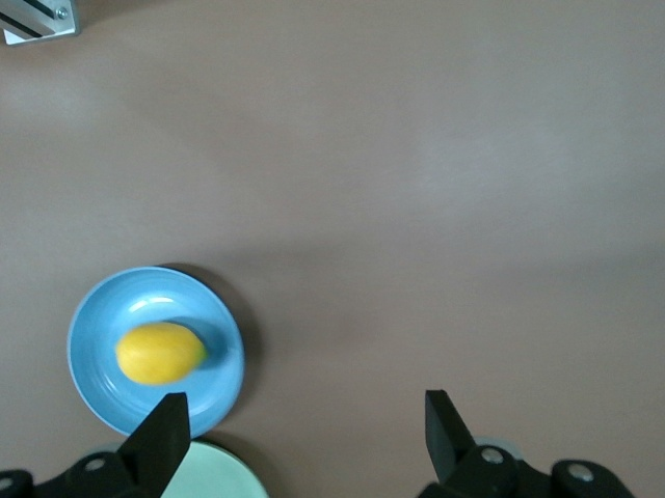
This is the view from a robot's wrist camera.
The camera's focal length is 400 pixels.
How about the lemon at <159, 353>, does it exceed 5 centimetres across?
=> yes
